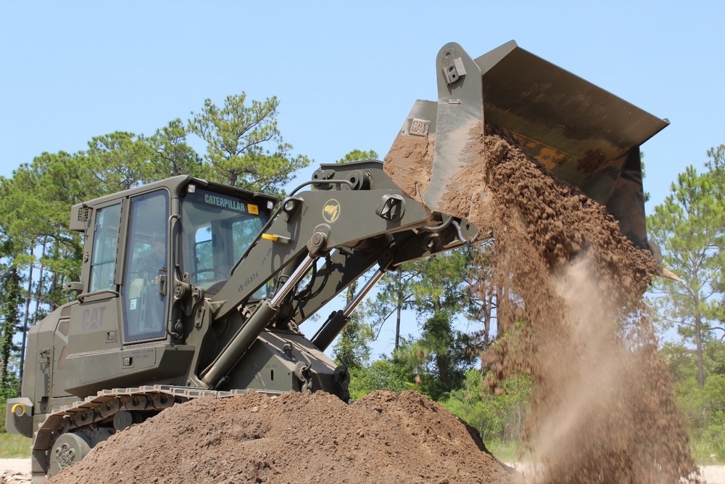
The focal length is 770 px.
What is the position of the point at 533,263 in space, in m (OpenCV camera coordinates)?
(1.27, 0.16, 5.74)

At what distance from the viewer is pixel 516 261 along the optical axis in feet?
18.7

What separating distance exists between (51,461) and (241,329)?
2.56 meters

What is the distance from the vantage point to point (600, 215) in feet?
20.9

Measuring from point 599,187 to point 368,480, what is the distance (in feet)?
10.7

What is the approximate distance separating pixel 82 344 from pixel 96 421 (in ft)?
2.69

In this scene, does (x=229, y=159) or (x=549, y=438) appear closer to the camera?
(x=549, y=438)

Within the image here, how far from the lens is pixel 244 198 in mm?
8281

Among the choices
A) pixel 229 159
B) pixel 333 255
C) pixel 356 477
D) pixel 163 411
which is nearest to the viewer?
pixel 356 477

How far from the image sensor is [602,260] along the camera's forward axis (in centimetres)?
603

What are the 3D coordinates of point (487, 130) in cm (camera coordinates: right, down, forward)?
(96, -85, 591)

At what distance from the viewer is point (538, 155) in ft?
21.3

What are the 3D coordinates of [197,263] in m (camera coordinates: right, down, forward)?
(-1.61, 0.21, 7.56)

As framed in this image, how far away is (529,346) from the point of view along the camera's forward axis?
5703 mm

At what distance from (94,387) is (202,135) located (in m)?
20.5

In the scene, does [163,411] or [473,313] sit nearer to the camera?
[163,411]

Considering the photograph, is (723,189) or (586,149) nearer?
(586,149)

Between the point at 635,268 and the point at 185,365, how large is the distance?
4.13 metres

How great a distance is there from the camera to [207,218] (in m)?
7.77

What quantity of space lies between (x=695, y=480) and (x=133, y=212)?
5644 millimetres

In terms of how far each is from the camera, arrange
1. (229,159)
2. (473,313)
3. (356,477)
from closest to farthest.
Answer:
(356,477)
(473,313)
(229,159)

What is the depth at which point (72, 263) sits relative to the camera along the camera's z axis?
27.2 metres

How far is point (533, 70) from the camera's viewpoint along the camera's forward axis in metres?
5.96
